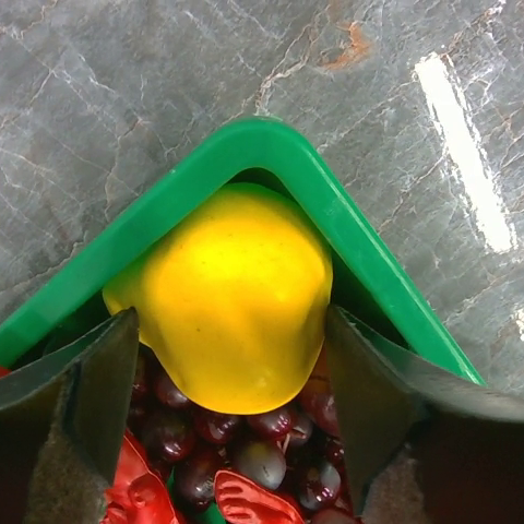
Which is closer to the end-of-arm tool, the green tray at (263, 152) or the yellow fruit at (228, 295)?
A) the yellow fruit B) the green tray
-> A
